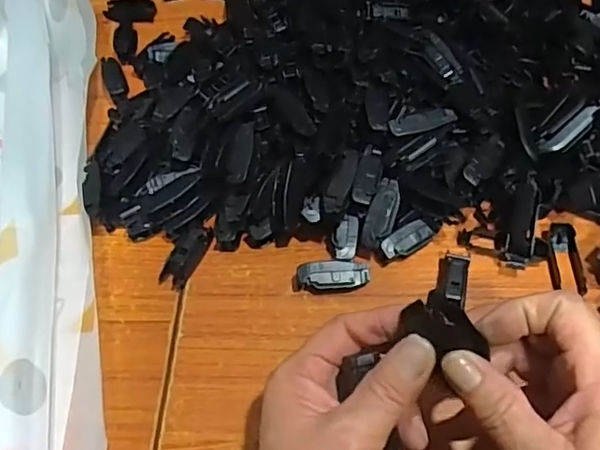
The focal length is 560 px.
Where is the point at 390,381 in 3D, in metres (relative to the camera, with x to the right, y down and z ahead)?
(0.042, 0.072, 0.259)

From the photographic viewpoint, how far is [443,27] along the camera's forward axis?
450 mm

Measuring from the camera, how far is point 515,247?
0.374 m

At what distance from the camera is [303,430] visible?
25.9cm

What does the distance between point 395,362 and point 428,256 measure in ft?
0.482

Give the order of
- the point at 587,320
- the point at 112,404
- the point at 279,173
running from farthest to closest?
the point at 279,173
the point at 112,404
the point at 587,320

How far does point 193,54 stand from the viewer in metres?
0.459

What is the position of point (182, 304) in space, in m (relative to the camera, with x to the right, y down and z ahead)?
(-0.080, 0.054, 0.384)

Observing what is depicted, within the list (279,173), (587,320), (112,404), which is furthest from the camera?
(279,173)

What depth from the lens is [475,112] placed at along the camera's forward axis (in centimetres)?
39.6

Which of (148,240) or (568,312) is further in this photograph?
(148,240)

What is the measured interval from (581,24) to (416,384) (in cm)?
33.9

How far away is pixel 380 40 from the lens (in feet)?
1.381

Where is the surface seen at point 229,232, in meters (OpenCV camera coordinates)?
(-0.050, 0.005, 0.396)

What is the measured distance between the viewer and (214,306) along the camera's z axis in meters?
0.381

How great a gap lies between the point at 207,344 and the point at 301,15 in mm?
276

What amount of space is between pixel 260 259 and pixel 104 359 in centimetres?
12.1

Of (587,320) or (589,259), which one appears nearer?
(587,320)

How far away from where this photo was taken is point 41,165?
0.413 m

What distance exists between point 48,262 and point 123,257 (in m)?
0.050

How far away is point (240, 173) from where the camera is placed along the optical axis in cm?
37.7

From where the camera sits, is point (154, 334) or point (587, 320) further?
point (154, 334)

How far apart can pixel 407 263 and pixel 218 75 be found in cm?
19.8
